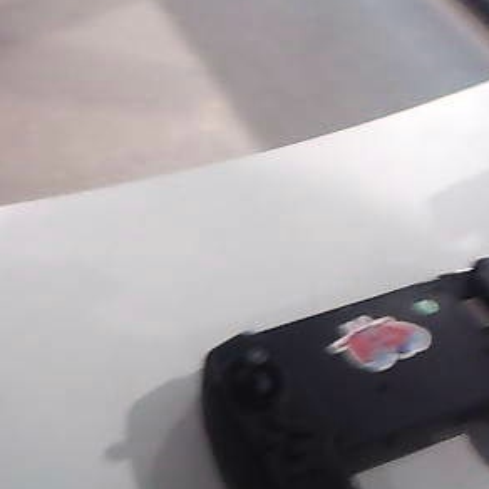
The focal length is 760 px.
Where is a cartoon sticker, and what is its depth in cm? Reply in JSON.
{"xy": [374, 342], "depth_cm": 39.4}
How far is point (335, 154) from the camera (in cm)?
51.4
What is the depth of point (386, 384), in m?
0.378
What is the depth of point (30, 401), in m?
0.391
